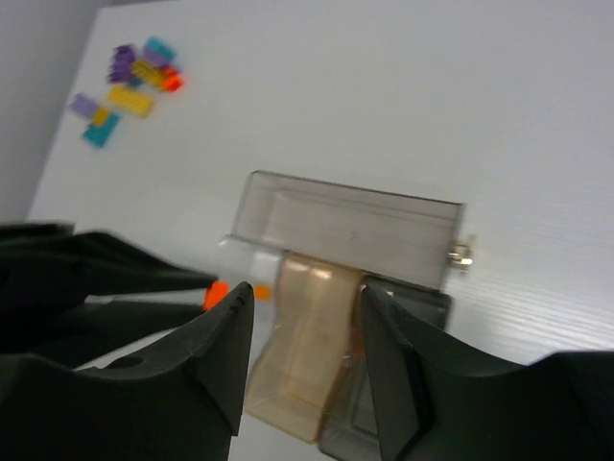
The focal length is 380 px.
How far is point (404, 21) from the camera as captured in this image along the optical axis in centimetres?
44.9

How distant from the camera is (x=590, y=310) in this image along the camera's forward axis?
321 millimetres

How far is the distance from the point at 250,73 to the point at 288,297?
327mm

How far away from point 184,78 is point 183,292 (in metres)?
0.475

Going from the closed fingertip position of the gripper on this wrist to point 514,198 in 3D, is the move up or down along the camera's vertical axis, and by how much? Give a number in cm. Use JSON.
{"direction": "up", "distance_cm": 5.7}

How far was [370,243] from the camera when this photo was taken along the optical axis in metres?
0.410

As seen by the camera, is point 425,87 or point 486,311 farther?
point 425,87

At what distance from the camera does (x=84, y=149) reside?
2.090 feet

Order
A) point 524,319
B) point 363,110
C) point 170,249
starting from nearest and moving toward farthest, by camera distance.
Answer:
1. point 524,319
2. point 363,110
3. point 170,249

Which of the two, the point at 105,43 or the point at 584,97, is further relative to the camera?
the point at 105,43

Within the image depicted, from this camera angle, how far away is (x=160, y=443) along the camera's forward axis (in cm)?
6.0

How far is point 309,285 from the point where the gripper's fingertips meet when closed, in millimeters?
279

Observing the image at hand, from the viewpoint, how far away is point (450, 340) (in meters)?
0.089

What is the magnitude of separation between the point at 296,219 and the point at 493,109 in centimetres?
24.3

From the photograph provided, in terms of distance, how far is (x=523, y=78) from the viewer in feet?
1.255

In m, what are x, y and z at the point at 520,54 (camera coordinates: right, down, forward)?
(0.218, -0.186, 0.389)

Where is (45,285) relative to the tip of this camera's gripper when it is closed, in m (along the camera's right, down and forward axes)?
(-0.109, -0.001, 0.006)

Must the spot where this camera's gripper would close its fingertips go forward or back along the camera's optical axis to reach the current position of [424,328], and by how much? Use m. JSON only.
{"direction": "back", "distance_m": 0.053}

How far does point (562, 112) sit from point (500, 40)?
0.346 ft

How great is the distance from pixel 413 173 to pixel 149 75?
43.2 centimetres

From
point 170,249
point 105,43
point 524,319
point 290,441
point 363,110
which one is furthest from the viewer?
point 105,43

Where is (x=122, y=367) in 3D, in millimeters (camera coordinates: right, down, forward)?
(-36, 25, 70)

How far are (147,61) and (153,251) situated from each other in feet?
0.956

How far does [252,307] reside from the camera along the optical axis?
14.5cm

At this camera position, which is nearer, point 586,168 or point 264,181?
point 586,168

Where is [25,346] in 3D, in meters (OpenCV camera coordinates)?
(-0.123, 0.049, 0.160)

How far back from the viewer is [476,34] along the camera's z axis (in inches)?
16.21
